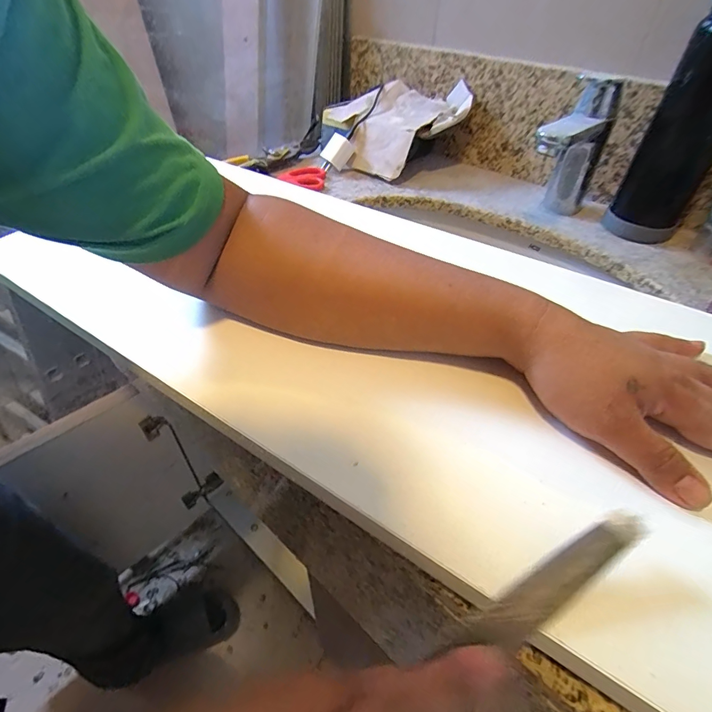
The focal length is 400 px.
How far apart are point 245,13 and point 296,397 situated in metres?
0.790

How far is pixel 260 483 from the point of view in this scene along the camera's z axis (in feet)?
1.293

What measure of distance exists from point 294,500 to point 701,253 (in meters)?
0.551

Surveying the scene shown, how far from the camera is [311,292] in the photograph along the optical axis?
27.3 centimetres

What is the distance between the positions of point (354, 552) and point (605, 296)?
12.36 inches

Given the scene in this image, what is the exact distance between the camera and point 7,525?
476 millimetres

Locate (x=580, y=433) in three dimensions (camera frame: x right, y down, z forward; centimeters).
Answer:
(13.5, 4.7, 24.1)

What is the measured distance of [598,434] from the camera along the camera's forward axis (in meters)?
0.227

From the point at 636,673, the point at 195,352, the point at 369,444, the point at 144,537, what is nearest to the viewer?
the point at 636,673

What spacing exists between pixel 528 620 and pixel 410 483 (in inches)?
3.23

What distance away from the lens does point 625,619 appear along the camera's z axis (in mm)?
182

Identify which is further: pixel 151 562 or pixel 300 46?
pixel 151 562

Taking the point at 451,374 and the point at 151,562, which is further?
the point at 151,562

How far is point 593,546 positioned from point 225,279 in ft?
0.892

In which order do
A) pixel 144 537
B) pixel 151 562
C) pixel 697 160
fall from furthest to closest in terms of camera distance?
1. pixel 151 562
2. pixel 144 537
3. pixel 697 160

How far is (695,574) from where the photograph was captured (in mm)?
195

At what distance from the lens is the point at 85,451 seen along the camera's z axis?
68.8cm

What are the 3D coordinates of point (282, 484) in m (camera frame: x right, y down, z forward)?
(-0.064, 0.110, 0.344)

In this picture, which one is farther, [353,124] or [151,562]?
[151,562]

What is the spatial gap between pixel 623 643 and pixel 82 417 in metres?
0.735

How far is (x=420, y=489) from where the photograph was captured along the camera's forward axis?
22.6cm

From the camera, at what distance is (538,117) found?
1.919 feet

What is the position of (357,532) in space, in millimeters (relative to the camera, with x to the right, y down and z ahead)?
(1, 118, 267)
